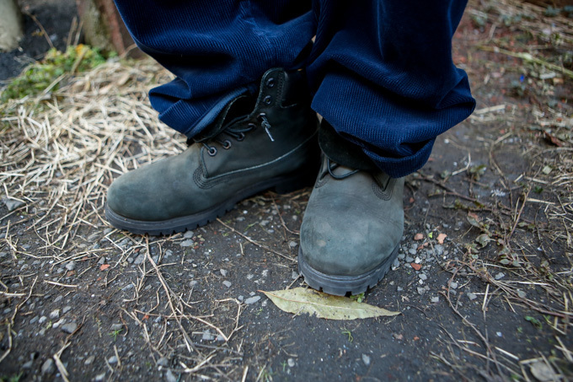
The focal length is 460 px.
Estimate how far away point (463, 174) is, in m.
0.658
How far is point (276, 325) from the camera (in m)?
0.481
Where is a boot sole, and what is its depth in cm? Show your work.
Pixel: (211, 212)
Edges: (115, 227), (314, 178)
Size in pixels = sqrt((314 - 115)**2 + (227 - 178)**2) = 205 px
Physical size ~ 26.4 cm
Depth = focal length * physical size / size in pixels = 460 * 26.4 / 205 = 59.2 cm
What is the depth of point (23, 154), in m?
0.707
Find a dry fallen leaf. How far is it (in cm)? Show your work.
Pixel: (323, 304)
Edges: (260, 291), (398, 313)
Size in pixels = sqrt((398 - 260)**2 + (313 - 291)**2) = 140 px
Physical size ~ 15.1 cm
Depth = focal length * physical size / size in pixels = 460 * 15.1 / 140 = 49.6 cm
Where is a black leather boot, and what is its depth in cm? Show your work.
Pixel: (225, 161)
Edges: (114, 225), (311, 110)
Size in pixels = sqrt((311 - 114)**2 + (225 - 110)**2) = 228 px
Physical size ~ 28.7 cm
Depth = focal length * physical size / size in pixels = 460 * 28.7 / 228 = 57.9 cm
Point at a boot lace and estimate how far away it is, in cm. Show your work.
Pixel: (235, 135)
Edges: (204, 147), (269, 122)
Size in pixels = sqrt((269 - 204)**2 + (147 - 122)**2) = 70 px
Physical size ~ 8.6 cm
Depth = focal length * physical size / size in pixels = 460 * 8.6 / 70 = 56.5 cm
